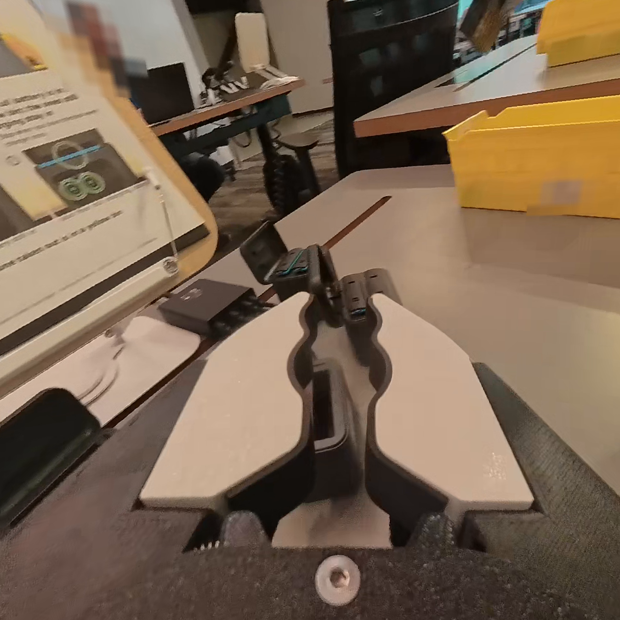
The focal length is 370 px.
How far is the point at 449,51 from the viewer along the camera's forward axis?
110.2cm

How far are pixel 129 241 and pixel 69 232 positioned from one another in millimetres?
40

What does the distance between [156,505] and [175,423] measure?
18 millimetres

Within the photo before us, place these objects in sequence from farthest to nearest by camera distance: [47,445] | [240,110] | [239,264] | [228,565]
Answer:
[240,110]
[239,264]
[47,445]
[228,565]

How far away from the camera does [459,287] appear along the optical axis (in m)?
0.363

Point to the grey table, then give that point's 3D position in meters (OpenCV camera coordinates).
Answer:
(595, 361), at (0.203, 0.037, 0.242)

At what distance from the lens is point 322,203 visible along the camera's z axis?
2.309 feet

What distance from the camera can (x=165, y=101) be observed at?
79.83 inches

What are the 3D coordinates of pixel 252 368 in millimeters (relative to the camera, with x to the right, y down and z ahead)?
(-13, 15, 92)

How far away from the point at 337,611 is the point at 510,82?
879 mm

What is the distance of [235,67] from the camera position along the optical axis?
2.118m

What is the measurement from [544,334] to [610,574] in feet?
0.891

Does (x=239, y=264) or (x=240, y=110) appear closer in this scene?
(x=239, y=264)

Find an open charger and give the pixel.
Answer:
(330, 404)

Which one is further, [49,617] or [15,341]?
[15,341]

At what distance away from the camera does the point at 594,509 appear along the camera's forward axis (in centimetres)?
5.6

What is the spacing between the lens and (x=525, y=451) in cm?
6.7

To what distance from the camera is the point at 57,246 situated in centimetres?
29.4

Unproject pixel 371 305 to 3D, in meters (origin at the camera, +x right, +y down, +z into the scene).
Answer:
(0.020, -0.001, 0.117)
